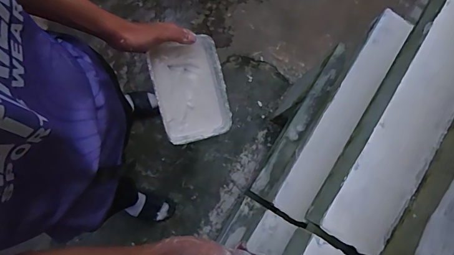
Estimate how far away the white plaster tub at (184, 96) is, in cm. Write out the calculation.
Opposite edges: (173, 42), (199, 140)
Actual size ≈ 17.0 cm
Size in the image = sqrt((199 - 173)^2 + (140 - 42)^2) = 101 px
Focal length ≈ 350 px
Distance = focal length * actual size / size in the image = 350 * 17.0 / 101 = 58.9 cm
